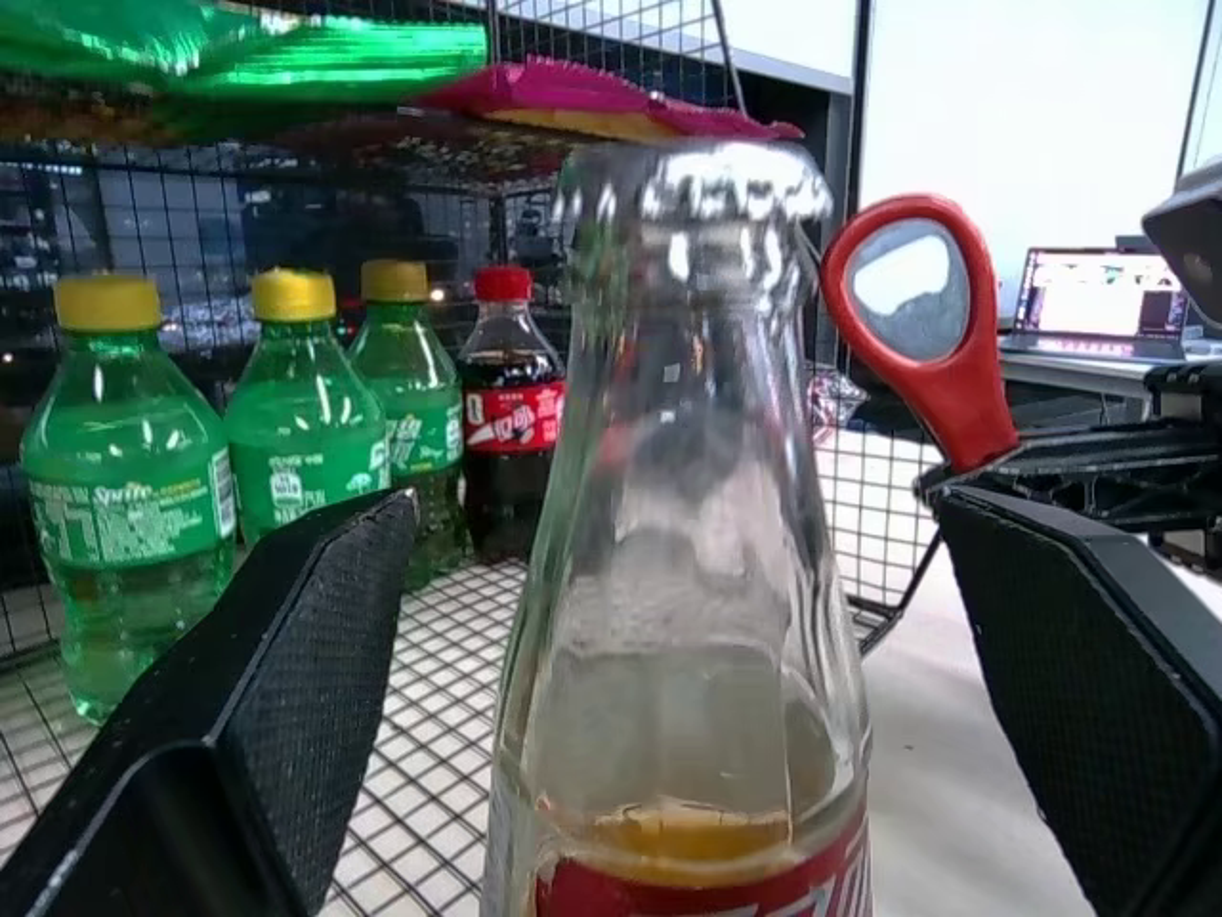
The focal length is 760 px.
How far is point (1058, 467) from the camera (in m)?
0.17
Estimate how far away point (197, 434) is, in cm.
27.2
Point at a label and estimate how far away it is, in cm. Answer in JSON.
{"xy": [503, 419], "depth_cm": 39.5}
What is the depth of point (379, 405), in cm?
32.1
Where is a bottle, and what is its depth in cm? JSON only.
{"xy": [125, 459], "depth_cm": 25.0}
